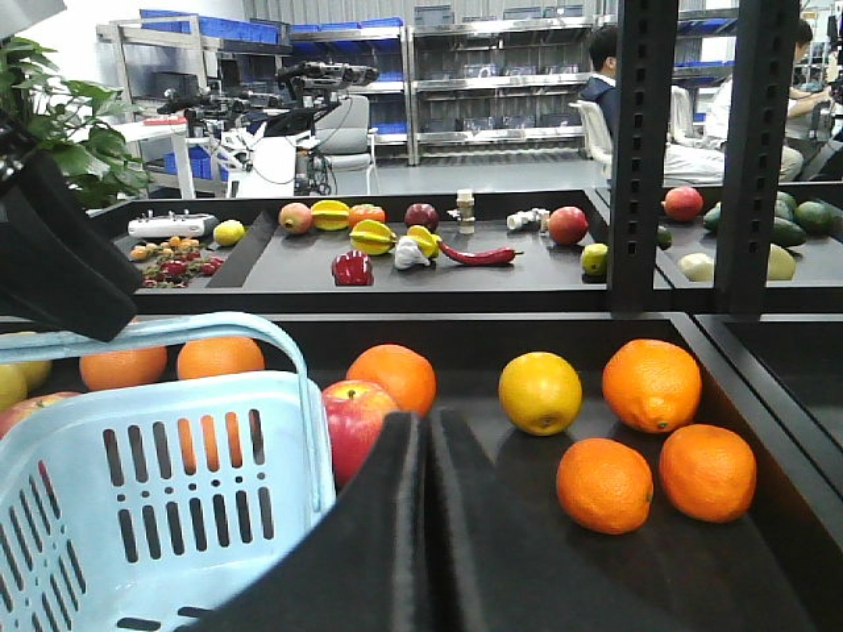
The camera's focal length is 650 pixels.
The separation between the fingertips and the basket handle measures 26.5 cm.
